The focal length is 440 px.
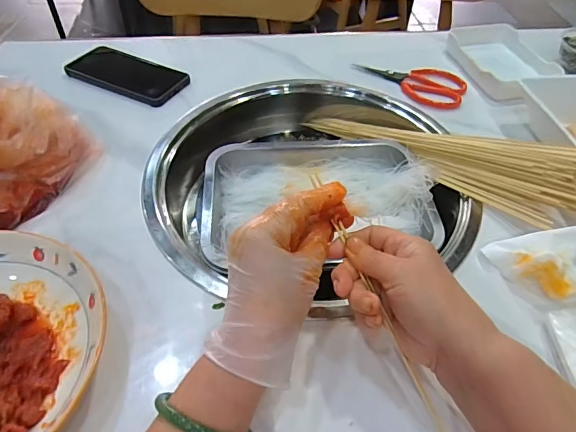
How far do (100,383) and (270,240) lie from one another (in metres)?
0.183

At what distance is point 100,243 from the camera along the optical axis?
0.452m

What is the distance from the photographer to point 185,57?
0.664m

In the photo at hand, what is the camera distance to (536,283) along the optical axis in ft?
1.415

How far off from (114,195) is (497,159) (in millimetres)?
433

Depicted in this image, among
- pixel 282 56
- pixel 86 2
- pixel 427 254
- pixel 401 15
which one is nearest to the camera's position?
pixel 427 254

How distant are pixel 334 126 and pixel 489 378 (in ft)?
1.440

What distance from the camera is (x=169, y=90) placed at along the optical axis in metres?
0.616

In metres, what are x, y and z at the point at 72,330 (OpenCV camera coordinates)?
(-0.176, 0.093, 0.380)

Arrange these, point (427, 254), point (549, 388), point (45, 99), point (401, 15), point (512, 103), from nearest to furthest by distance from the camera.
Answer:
point (549, 388)
point (427, 254)
point (45, 99)
point (512, 103)
point (401, 15)

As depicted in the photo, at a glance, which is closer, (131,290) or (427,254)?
(427,254)

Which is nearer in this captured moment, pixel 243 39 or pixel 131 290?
pixel 131 290

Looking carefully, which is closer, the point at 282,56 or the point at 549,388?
the point at 549,388

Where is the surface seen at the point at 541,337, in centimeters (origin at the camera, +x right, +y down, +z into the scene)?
(22.9, 11.0, 38.9)

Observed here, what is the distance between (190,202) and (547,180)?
0.387m

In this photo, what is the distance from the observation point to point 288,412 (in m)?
0.352

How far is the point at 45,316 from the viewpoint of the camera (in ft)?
1.280

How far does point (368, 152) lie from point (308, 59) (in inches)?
8.96

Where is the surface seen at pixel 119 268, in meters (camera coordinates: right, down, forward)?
(-0.158, 0.049, 0.433)

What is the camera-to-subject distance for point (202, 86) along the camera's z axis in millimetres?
633

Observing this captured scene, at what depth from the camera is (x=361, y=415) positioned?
1.151 feet

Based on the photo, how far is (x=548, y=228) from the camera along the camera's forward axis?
0.444 m

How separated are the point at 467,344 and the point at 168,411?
197mm
